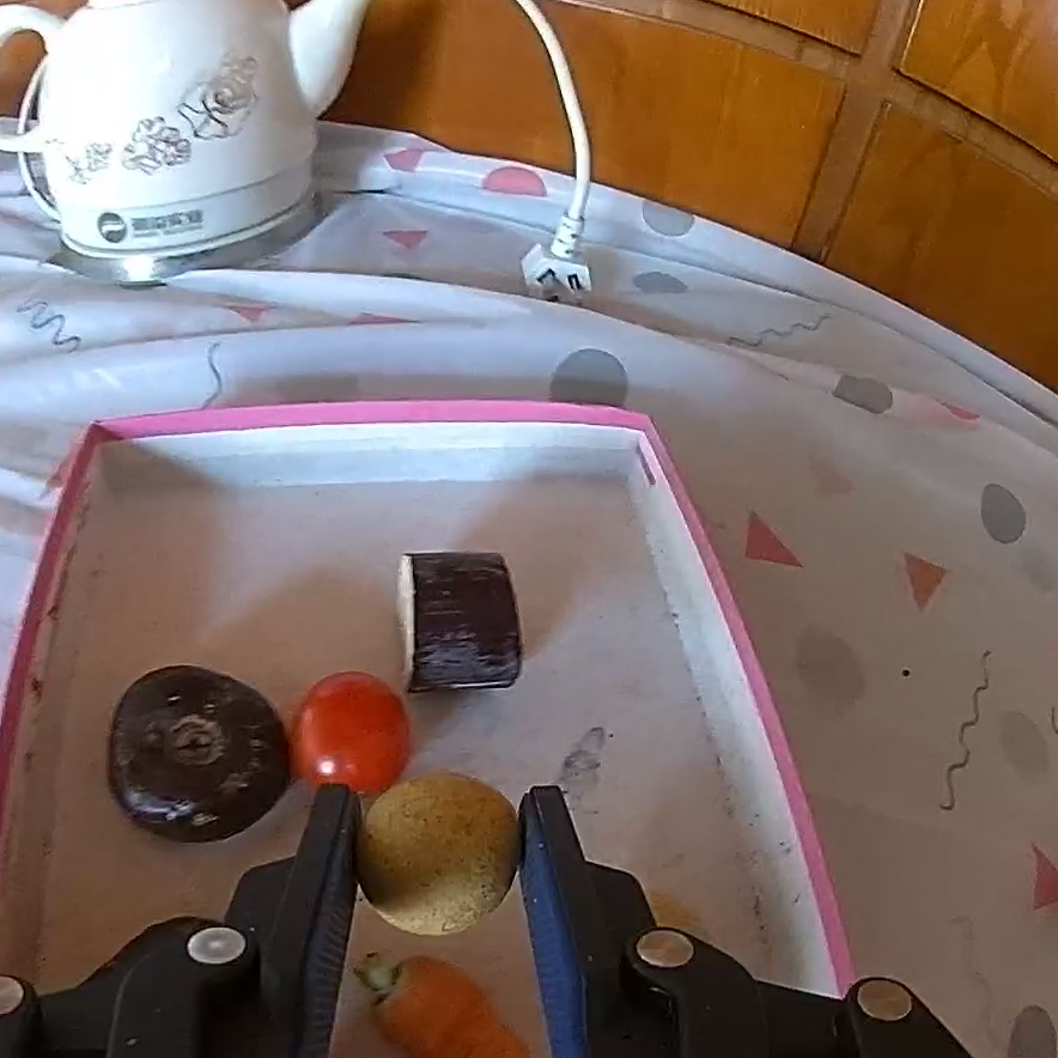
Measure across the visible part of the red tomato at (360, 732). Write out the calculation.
Real span ≈ 2.8 cm
Edges: (294, 718), (410, 744)
Span in pixels = √((410 - 294)² + (744 - 718)²) = 119 px
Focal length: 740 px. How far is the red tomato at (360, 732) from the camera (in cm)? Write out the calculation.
Distance from the camera = focal length · real span / span in pixels = 740 · 2.8 / 119 = 17.4 cm
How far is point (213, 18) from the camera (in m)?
0.246
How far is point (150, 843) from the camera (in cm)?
16.7
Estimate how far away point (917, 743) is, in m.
0.211
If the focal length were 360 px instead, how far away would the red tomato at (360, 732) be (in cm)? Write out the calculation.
Distance from the camera = focal length · real span / span in pixels = 360 · 2.8 / 119 = 8.5 cm
